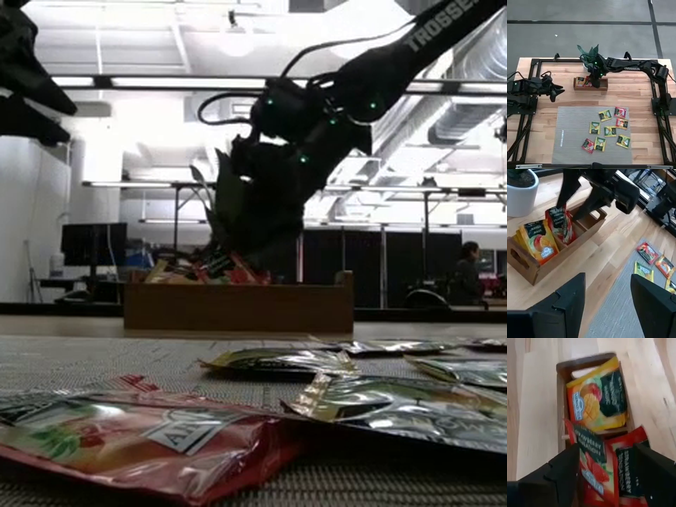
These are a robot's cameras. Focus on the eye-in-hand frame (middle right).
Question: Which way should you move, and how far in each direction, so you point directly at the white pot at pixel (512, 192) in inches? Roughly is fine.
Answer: 7 inches to the left and 3 inches up

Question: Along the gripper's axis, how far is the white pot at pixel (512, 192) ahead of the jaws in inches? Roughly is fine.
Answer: approx. 8 inches

